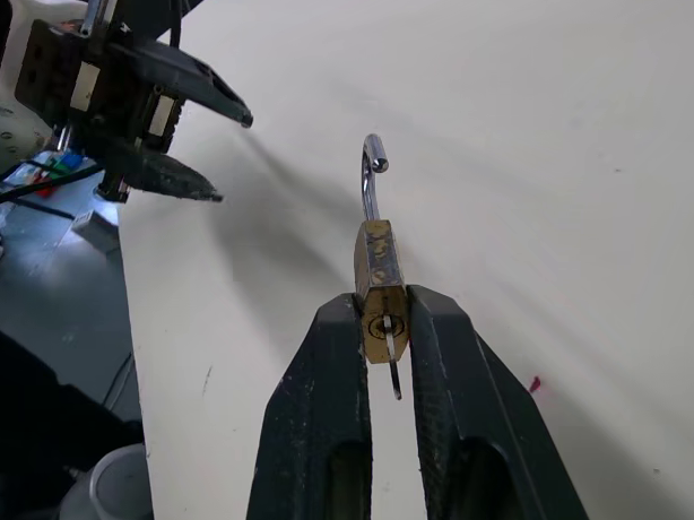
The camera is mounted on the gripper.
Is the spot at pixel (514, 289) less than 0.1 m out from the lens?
no
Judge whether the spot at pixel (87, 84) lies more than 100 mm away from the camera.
yes
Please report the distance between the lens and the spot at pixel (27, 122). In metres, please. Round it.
0.18
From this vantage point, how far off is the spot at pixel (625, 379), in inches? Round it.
5
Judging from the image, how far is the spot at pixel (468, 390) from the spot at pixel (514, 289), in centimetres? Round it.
11
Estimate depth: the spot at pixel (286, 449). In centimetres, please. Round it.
6
